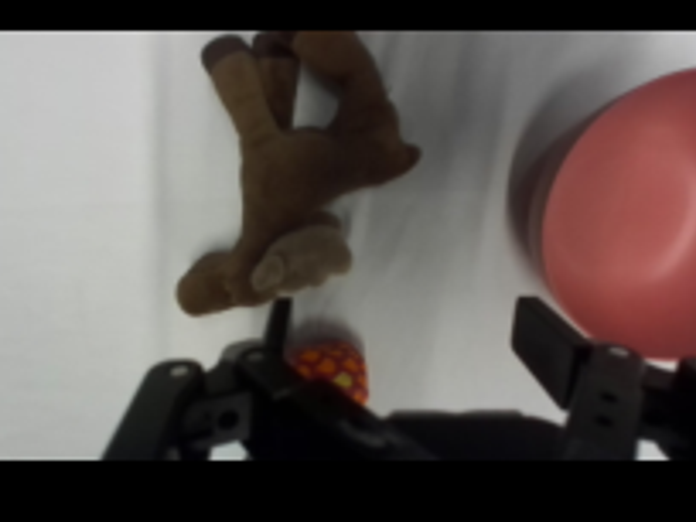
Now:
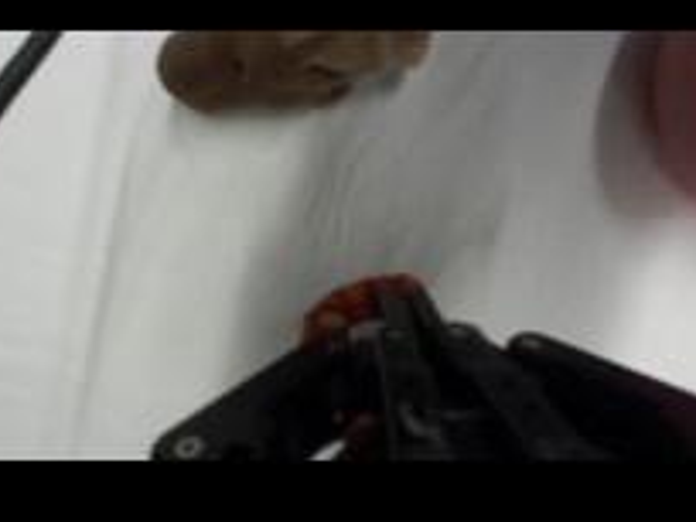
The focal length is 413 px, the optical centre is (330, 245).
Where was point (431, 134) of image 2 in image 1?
[377, 282]
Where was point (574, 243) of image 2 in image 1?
[496, 338]
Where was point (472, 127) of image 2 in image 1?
[406, 272]
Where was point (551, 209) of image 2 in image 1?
[474, 318]
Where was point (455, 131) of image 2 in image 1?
[394, 277]
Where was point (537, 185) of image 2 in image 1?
[461, 303]
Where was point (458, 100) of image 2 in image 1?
[393, 256]
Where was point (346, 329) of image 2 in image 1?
moved
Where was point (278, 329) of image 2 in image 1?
hidden
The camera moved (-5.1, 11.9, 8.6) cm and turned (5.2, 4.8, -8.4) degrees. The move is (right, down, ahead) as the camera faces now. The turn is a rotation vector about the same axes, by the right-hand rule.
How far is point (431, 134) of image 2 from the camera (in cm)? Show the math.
Match in image 1: (377, 282)
Lens distortion: small
Without the rotation = (377, 282) rotated by (-5.2, -4.8, 8.4) degrees = (334, 324)
Parallax in y = 324 − 134 = 190 px
Pixels from centre = 324 − 245 = 79 px
Depth = (focal length × move down − pixels from centre × move ahead) / parallax = (413 × 11.9 − 79 × 8.6) / 190 = (4914.7 − 679.4) / 190 = 4235.3 / 190 = 22.3 cm
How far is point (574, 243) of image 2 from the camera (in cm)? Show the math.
Match in image 1: (496, 338)
Lens distortion: small
Without the rotation = (496, 338) rotated by (-5.2, -4.8, 8.4) degrees = (443, 396)
Parallax in y = 396 − 243 = 153 px
Pixels from centre = 396 − 245 = 151 px
Depth = (focal length × move down − pixels from centre × move ahead) / parallax = (413 × 11.9 − 151 × 8.6) / 153 = (4914.7 − 1298.6) / 153 = 3616.1 / 153 = 23.6 cm
